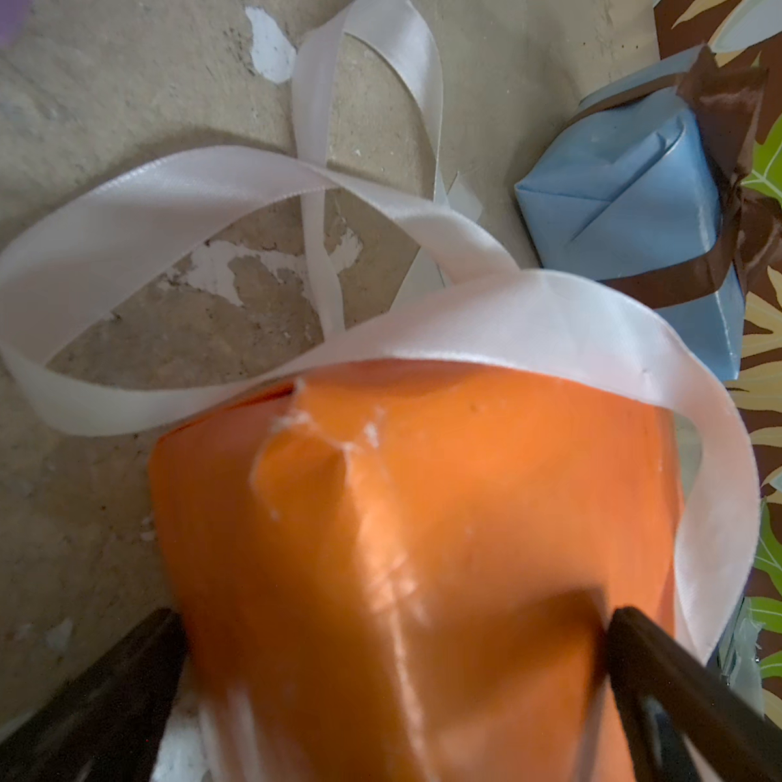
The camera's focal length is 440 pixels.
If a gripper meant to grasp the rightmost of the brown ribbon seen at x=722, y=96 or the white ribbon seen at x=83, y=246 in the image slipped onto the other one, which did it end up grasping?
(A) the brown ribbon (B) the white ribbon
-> B
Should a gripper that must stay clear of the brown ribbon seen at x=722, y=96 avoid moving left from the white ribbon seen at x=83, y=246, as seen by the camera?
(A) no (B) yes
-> A
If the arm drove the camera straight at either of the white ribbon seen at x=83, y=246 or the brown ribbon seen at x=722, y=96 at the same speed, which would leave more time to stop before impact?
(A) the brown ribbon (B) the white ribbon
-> A
